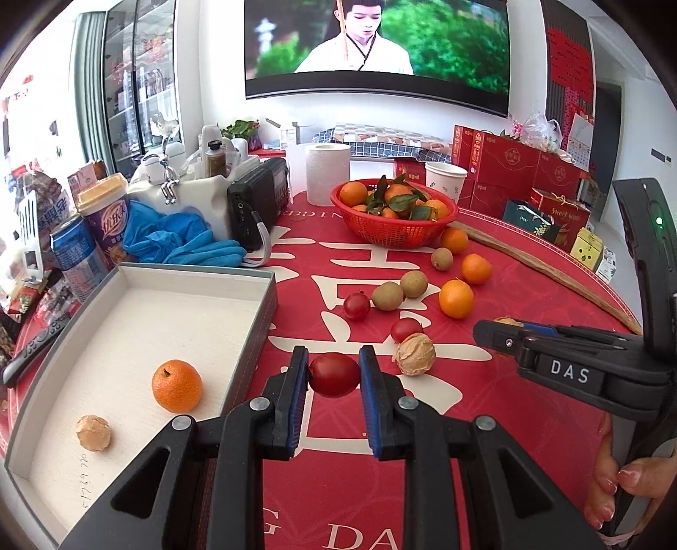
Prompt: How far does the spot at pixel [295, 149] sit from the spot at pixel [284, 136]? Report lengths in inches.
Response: 54.7 inches

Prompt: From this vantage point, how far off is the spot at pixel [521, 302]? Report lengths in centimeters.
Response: 23.7 centimeters

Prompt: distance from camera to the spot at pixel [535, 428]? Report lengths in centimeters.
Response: 13.0 centimeters

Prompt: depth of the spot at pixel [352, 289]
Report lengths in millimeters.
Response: 258 millimeters

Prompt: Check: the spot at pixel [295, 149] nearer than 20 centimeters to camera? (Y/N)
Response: N

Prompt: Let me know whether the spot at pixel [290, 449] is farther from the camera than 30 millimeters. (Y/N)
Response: Y

